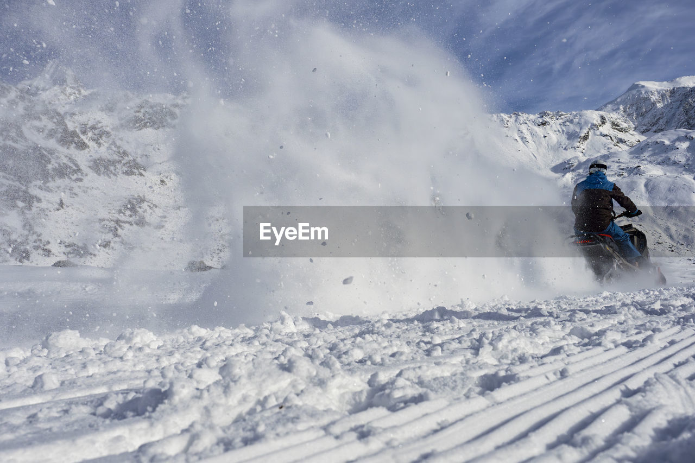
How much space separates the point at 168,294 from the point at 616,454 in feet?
21.9

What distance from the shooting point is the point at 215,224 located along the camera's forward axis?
55.0 ft

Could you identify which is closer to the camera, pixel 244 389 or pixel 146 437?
pixel 146 437

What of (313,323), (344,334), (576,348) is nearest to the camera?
(576,348)

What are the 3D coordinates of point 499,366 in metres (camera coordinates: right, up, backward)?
(0.88, -0.78, -2.11)

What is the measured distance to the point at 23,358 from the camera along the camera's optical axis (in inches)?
116

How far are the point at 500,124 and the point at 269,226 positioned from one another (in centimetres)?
6712

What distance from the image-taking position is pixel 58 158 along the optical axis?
75000 millimetres

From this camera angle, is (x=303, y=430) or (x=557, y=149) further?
(x=557, y=149)

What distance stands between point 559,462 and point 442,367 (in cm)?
87

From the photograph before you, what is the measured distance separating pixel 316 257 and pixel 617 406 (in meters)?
6.84

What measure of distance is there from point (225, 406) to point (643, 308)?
4.38 m

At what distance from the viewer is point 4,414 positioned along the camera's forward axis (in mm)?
1693

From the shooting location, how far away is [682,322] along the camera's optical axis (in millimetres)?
3094

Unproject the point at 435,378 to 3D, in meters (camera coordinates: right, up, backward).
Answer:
(0.46, -0.77, -1.90)

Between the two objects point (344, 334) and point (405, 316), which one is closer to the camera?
point (344, 334)

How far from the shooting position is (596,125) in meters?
75.9

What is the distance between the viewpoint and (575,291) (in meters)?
7.42

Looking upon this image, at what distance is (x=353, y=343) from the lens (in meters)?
2.78

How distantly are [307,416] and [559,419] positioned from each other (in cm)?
101

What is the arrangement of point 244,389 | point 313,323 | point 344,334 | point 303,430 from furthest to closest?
point 313,323 > point 344,334 > point 244,389 > point 303,430

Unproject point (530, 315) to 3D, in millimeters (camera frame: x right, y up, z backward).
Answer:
(2072, -948, -4117)

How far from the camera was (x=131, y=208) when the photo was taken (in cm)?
7544
